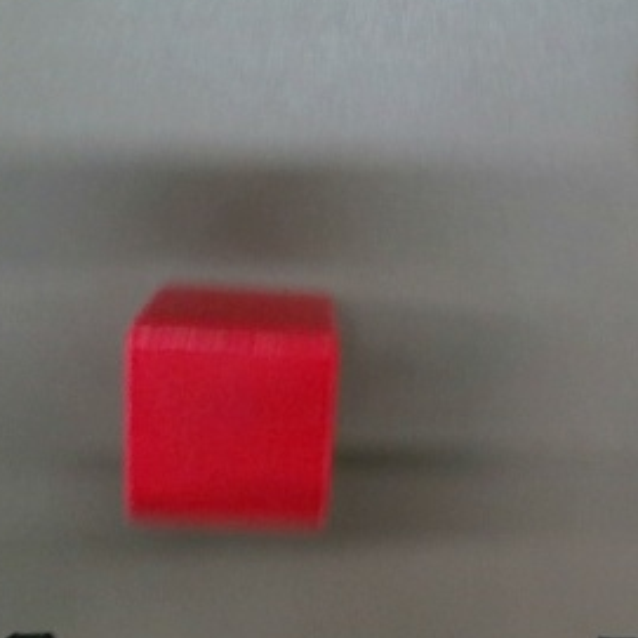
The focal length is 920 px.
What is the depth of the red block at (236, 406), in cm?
20.8
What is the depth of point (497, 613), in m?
0.294
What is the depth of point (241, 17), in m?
0.239
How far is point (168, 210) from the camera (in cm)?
25.1
